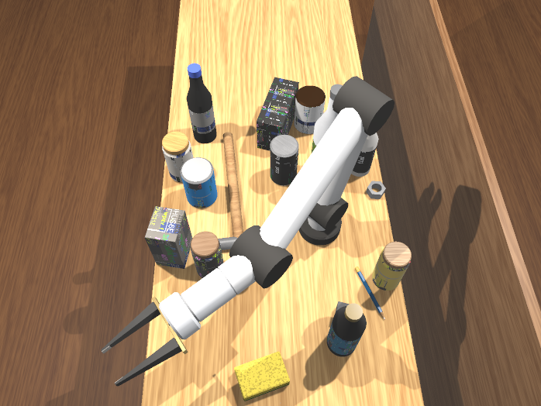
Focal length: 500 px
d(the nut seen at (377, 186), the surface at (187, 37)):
0.75 m.
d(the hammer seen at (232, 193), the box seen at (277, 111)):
0.23 m.
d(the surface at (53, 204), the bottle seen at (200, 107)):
1.12 m.
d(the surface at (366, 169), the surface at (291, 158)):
0.21 m.
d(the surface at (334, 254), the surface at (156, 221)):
0.40 m.
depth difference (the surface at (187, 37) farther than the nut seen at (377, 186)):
0.30 m.
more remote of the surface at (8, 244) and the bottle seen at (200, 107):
The surface at (8, 244).
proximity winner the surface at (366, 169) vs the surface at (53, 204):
The surface at (366, 169).
